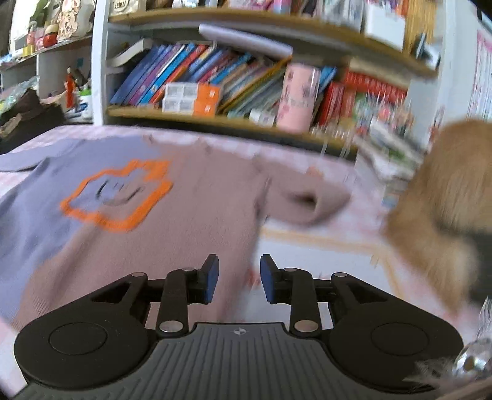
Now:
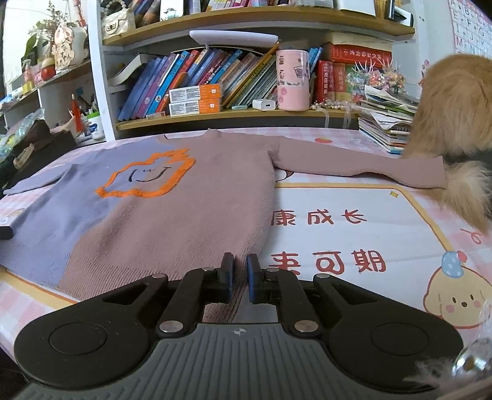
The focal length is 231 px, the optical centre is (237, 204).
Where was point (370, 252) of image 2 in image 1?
hidden
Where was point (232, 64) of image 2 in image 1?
[237, 67]
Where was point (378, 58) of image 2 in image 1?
[392, 92]
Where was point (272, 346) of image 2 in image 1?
on the gripper
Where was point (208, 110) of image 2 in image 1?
[203, 113]
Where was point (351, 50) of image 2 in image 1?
[367, 78]
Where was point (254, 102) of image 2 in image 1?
[253, 112]
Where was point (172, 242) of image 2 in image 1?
hidden
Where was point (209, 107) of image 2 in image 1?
[204, 110]
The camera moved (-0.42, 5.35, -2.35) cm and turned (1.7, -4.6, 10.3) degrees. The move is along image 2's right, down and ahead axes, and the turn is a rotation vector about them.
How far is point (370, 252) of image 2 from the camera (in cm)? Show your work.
Match in image 1: hidden, so can't triangulate
Depth by eye ≈ 17.0 cm
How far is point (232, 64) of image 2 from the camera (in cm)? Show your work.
Match in image 1: (237, 67)
Lens distortion: too large to triangulate
Depth by eye ≈ 55.7 cm
